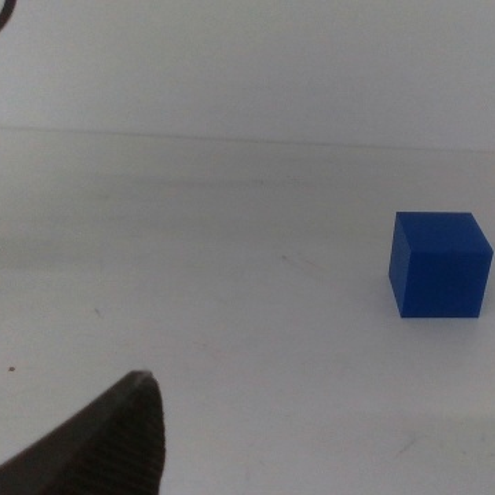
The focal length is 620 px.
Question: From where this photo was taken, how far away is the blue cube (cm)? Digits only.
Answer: 38.2

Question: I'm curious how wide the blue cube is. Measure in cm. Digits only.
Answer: 6.5

